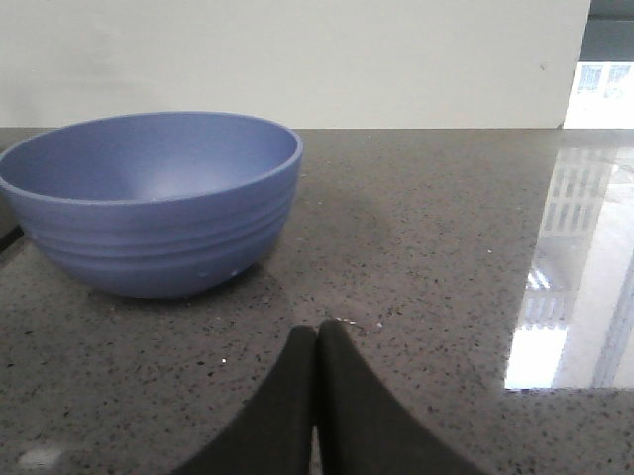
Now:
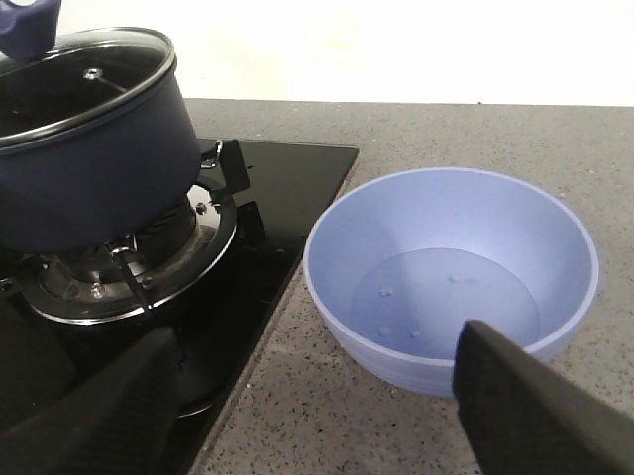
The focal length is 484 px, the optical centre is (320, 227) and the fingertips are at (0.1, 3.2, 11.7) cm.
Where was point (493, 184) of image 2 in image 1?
[222, 122]
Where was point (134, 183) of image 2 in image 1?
out of view
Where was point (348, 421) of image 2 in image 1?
[51, 350]
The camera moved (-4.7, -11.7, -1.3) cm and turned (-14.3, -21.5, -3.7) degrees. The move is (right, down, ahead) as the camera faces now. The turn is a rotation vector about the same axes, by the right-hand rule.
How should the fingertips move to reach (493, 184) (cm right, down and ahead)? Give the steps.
Same point in image 1: (222, 122)
Lens distortion: small
Without the rotation = (222, 122) rotated by (14.3, 21.5, 3.7) degrees = (418, -16)
Shift in y = -16 − 184 = -200 px
Pixels from centre = -16 − 227 = -243 px
Depth = (focal length × move down − pixels from centre × move ahead) / shift = (484 × (-11.7) − (-243) × (-1.3)) / (-200) = (-5662.8 − 315.9) / (-200) = -5978.7 / (-200) = 29.9 cm
Right of the camera = (x − centre x) × depth / focal length = (493 − 320) × 29.9 / 484 = 10.7 cm
Down from the camera = (y − centre y) × depth / focal length = (184 − 227) × 29.9 / 484 = -2.7 cm
Offset = (right, down, depth) − fingertips = (10.7, -2.7, 29.9) − (0.1, 3.2, 11.7) = (10.6, -5.9, 18.2) cm
Between the fingers? no
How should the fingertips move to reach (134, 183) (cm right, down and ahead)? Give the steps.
Same point in image 1: out of view, so can't triangulate
Depth by eye ≈ 30.5 cm
Right of the camera = (x − centre x) × depth / focal length = (134 − 320) × 30.5 / 484 = -11.7 cm
Down from the camera = (y − centre y) × depth / focal length = (183 − 227) × 30.5 / 484 = -2.8 cm
Offset = (right, down, depth) − fingertips = (-11.7, -2.8, 30.5) − (0.1, 3.2, 11.7) = (-11.8, -6.0, 18.8) cm
Between the fingers? no
